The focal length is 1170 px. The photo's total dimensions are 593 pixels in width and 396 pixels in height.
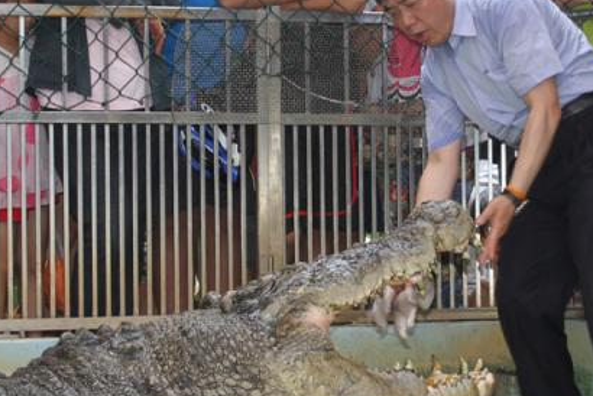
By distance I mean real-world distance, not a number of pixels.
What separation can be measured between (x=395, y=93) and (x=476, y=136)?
1.34ft

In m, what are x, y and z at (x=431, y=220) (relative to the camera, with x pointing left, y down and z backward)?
(-0.45, 0.08, -3.98)

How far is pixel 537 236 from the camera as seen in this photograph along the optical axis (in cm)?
475

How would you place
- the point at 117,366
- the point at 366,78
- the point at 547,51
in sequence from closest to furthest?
the point at 117,366
the point at 547,51
the point at 366,78

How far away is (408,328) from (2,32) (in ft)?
6.85

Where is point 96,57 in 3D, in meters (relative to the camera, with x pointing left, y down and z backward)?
(0.85, -0.60, -4.94)

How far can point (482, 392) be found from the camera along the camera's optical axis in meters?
3.92

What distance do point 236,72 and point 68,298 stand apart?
120cm

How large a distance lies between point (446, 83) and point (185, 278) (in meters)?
1.35

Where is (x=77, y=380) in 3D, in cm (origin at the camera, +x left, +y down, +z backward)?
(67, 56, -353)

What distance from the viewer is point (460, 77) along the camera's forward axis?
4746mm

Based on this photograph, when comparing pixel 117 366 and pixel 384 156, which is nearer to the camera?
pixel 117 366

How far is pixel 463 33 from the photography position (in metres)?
4.62

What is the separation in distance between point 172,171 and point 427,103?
3.60ft

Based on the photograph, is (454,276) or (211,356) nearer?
(211,356)

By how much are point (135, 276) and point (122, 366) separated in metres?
1.31

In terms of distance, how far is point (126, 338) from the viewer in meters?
3.67

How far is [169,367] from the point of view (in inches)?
141

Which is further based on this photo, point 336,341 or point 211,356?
point 336,341

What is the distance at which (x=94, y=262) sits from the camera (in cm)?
483

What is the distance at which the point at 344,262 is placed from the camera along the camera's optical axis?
3.88 meters

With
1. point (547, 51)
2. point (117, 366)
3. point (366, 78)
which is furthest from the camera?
point (366, 78)

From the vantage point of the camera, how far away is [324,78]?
5210 mm
